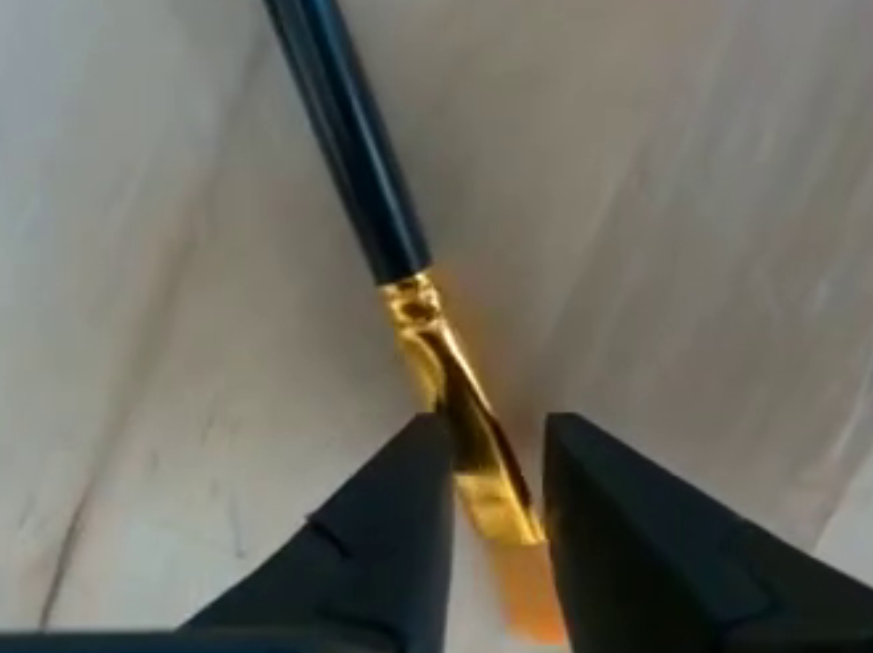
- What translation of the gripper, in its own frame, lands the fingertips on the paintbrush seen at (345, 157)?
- Left 2.1 cm / up 3.7 cm / forward 0.5 cm
